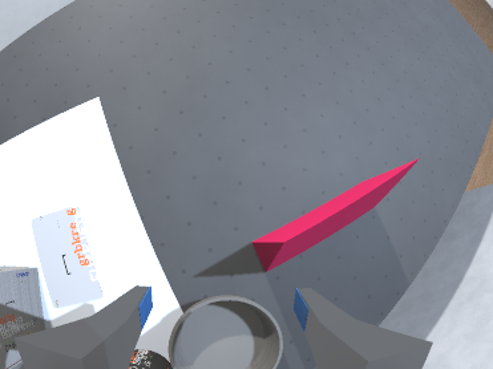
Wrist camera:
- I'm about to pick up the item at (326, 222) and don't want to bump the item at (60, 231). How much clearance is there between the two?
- 140 mm.
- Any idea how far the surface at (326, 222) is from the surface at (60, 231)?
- 221 mm.
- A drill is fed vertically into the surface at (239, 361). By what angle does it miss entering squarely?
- 1 deg.
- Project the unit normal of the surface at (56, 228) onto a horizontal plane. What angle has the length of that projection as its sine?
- 0 deg.
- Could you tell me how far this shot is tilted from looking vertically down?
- 16 deg.
